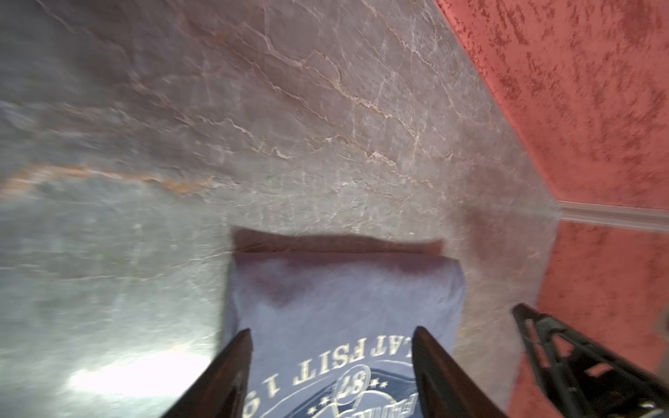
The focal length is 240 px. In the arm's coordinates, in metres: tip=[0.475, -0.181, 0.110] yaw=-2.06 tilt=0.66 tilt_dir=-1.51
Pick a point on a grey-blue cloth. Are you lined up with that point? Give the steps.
Grey-blue cloth: at (331, 311)
Where the gripper would land if lowered straight down: (262, 272)
Offset right in the picture ≈ 0.049 m
Offset up in the picture ≈ -0.036 m
Picture right, in the arm's axes = (cos(yaw), sin(yaw)) = (cos(-2.06), sin(-2.06)) = (-0.470, -0.883)
Picture up, in the arm's axes = (-sin(yaw), cos(yaw)) = (0.883, -0.470)
Move = offset right × picture right + offset up × picture up = 0.049 × (-0.470, -0.883) + (-0.036) × (0.883, -0.470) = (-0.055, -0.026) m
Goal = tip + move = (0.475, -0.181) + (-0.055, -0.026) = (0.420, -0.207) m
Length of the move = √((-0.055)² + (-0.026)²) = 0.061 m
Lined up (within 0.02 m)? 0.061 ≥ 0.02, so no
